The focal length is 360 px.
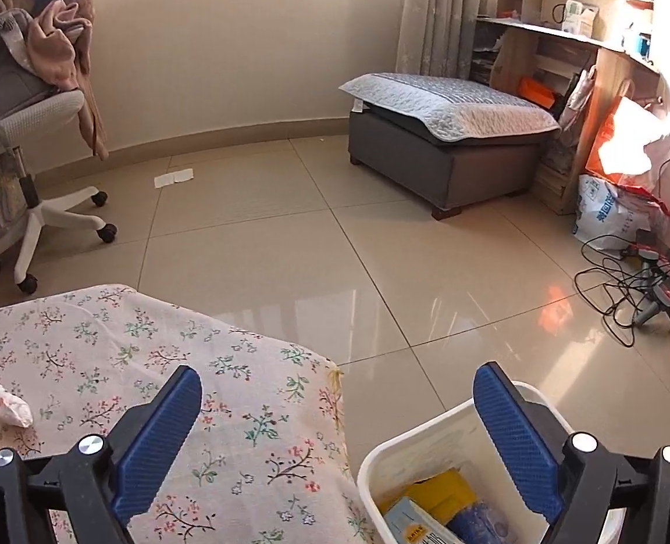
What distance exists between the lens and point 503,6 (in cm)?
140.3

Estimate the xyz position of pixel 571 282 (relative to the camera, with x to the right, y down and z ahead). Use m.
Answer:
(0.682, 0.031, 0.874)

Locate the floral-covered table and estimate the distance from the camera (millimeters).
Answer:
(241, 411), 307 millimeters

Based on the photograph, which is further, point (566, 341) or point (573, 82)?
point (573, 82)

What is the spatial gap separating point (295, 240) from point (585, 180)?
3.397 feet

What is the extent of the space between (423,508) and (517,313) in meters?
0.561

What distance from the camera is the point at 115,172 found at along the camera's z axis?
56.51 inches

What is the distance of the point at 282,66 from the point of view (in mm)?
1475

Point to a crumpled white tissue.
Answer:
(9,405)

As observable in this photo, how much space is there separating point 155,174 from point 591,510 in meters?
1.631

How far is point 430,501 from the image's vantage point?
0.378 meters

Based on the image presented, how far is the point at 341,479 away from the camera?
28.1 centimetres

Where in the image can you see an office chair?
[14, 132]

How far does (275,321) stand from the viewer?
0.764 metres

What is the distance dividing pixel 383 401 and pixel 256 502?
16.10 inches

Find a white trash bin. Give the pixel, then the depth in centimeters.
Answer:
[374, 461], 27.9 centimeters

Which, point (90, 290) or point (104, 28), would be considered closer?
point (90, 290)

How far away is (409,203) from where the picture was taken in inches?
46.49

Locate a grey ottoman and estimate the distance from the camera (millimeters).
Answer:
[452, 150], 955 millimeters

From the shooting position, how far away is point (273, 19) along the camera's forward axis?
1.315 m

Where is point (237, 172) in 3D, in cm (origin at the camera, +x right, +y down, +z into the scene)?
(-39.1, -39.7, 136.6)

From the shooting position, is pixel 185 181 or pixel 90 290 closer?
pixel 90 290
